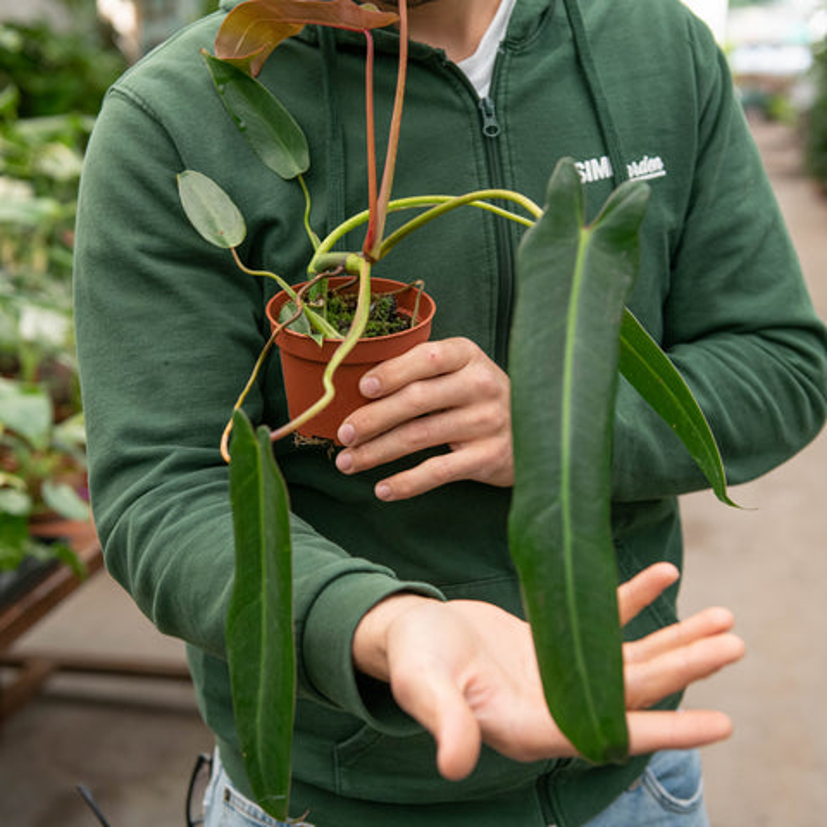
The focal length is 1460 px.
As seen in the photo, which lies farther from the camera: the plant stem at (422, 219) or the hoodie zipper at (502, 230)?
hoodie zipper

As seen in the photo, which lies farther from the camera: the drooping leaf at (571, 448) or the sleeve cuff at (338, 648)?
sleeve cuff

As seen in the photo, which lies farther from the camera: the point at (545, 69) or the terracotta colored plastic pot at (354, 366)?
point at (545, 69)

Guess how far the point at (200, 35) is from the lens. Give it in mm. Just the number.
953

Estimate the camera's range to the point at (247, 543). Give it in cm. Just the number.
68.4

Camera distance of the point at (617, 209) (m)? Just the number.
0.669

